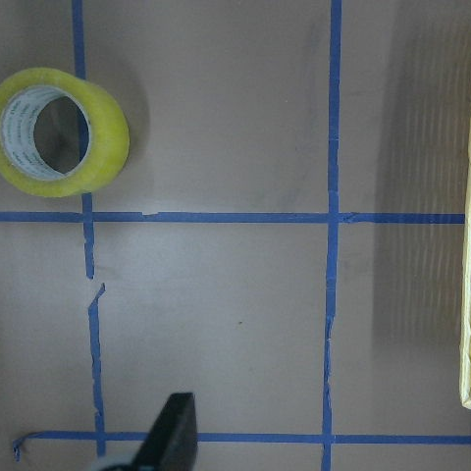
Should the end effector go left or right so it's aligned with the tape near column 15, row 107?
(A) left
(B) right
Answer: (A)
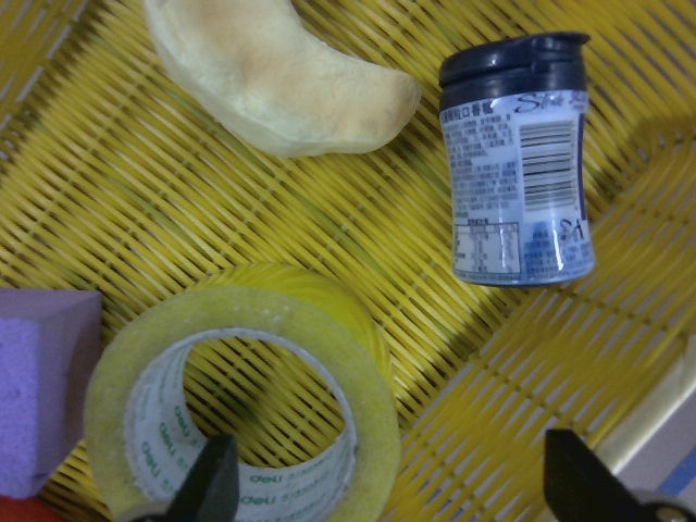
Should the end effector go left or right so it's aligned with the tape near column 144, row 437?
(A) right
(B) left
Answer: (B)
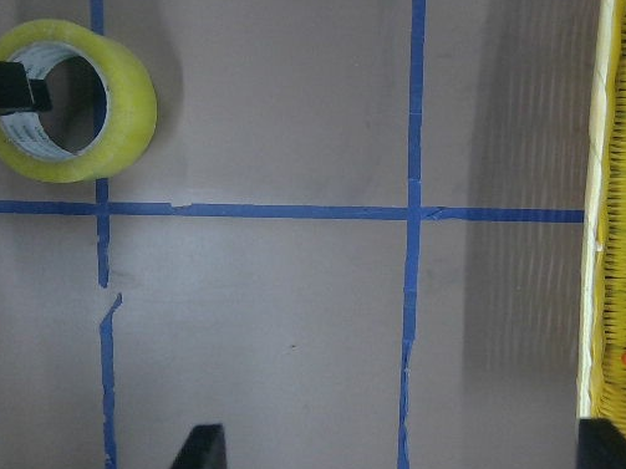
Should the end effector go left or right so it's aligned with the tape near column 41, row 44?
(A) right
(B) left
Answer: (B)
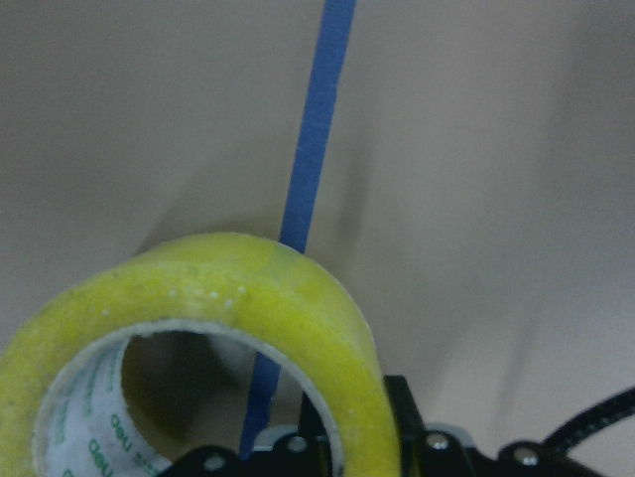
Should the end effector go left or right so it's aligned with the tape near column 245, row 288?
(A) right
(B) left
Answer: (B)
